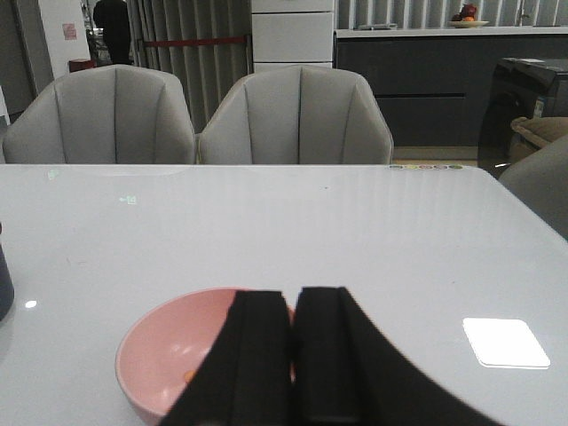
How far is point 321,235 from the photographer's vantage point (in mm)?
595

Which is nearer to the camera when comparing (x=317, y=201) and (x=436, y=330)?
(x=436, y=330)

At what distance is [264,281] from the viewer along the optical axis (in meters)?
0.493

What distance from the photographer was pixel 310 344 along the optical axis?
0.086m

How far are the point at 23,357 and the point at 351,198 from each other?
1.630 feet

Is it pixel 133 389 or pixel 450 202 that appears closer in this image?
pixel 133 389

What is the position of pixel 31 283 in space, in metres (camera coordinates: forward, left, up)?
(0.495, 0.281, -0.091)

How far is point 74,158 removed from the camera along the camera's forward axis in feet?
3.869

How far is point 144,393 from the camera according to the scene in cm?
31.3

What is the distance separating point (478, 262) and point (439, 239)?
0.066 m

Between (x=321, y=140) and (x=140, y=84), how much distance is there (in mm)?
506

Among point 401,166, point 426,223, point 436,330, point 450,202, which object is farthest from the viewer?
point 401,166

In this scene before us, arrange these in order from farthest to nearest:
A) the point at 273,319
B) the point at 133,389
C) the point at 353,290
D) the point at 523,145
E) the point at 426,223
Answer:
the point at 523,145 > the point at 426,223 > the point at 353,290 > the point at 133,389 > the point at 273,319

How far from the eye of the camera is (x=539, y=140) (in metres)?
1.463

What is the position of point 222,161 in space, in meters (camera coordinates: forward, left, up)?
(1.103, 0.150, 0.106)

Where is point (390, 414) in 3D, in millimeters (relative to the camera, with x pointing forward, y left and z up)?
(67, -16, -32)

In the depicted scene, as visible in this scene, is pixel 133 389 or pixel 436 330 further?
pixel 436 330

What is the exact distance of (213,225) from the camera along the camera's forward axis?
0.631 metres

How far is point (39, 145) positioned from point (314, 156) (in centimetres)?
70.6

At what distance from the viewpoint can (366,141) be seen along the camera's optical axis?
105.1 cm

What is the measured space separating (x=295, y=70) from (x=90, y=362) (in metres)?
0.961

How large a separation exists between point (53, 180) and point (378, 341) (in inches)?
34.14

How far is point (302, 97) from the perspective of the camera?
45.49 inches
